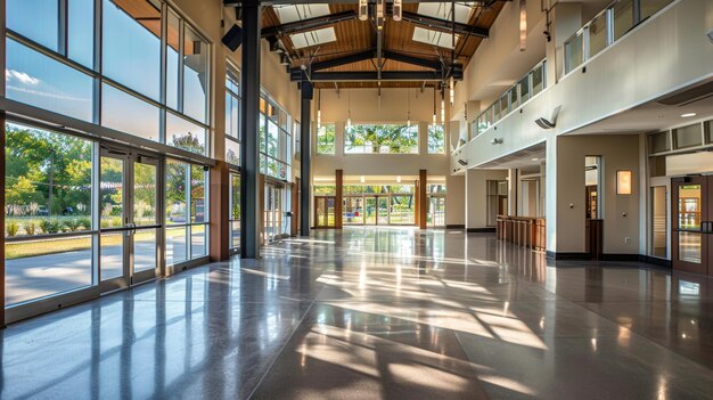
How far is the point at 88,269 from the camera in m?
6.33

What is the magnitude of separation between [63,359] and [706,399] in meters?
5.01

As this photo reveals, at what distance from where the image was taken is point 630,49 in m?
7.67

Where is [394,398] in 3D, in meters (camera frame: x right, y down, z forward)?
(0.26, 1.37, 2.99)

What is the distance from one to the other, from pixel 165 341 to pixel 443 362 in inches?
105

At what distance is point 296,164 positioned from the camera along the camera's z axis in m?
21.5

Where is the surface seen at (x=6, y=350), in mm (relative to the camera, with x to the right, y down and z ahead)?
(-3195, 1372, 3939)

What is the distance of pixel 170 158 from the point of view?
8.70m

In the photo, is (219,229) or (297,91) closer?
(219,229)

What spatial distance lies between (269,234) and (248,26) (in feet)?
25.5

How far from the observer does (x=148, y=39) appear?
26.6 feet

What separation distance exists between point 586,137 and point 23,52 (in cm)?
1116

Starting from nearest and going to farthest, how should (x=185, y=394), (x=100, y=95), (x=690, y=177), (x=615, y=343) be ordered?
(x=185, y=394)
(x=615, y=343)
(x=100, y=95)
(x=690, y=177)

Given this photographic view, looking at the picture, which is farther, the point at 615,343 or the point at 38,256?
the point at 38,256

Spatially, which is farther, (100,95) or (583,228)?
(583,228)

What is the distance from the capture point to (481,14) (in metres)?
14.7

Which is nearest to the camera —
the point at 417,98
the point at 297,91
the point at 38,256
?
the point at 38,256

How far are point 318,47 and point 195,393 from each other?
17421mm

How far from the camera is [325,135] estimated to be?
2564 centimetres

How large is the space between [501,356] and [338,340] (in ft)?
5.05

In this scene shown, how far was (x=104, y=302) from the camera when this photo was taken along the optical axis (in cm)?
600

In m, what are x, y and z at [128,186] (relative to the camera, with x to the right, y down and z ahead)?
(-3.87, -0.23, 7.32)

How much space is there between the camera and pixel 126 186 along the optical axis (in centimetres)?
730
